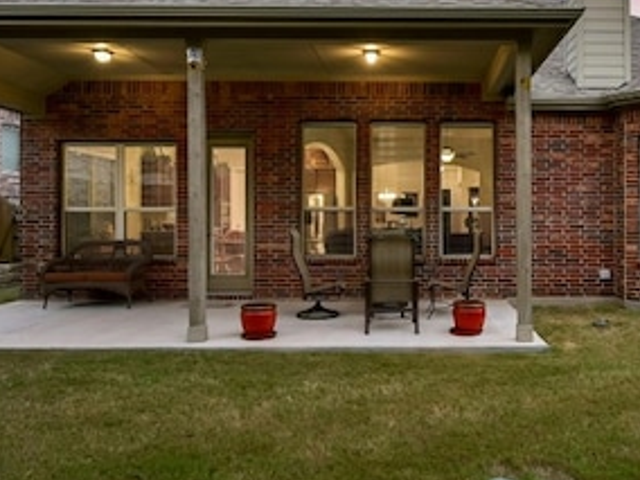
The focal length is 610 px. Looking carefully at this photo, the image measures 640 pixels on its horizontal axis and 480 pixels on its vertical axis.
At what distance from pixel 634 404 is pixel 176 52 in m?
6.74

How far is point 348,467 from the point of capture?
3.52 meters

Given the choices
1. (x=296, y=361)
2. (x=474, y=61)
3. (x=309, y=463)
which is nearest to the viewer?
(x=309, y=463)

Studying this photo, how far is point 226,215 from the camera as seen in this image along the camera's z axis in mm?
10010

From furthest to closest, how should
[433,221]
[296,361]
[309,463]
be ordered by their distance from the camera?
1. [433,221]
2. [296,361]
3. [309,463]

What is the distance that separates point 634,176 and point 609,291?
6.09 ft

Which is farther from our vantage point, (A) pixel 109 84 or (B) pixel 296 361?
(A) pixel 109 84

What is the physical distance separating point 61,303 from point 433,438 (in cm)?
778

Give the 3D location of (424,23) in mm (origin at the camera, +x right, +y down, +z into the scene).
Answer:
(1102, -2223, 6131)

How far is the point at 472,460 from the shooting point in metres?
3.50

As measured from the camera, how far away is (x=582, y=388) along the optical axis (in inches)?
185

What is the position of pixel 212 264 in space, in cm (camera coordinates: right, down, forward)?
(-159, 38, 1006)

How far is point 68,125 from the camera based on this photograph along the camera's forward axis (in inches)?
411

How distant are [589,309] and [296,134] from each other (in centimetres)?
520

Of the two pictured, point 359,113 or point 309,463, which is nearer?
point 309,463

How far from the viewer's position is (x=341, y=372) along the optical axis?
5.58m

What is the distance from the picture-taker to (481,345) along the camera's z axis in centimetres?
611

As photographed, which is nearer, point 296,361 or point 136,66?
point 296,361

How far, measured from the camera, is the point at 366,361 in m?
5.94

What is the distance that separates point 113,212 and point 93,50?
3.01m

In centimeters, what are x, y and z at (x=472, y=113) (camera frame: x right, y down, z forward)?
(241, -198, 926)

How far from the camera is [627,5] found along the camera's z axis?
375 inches

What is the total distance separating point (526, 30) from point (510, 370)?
136 inches
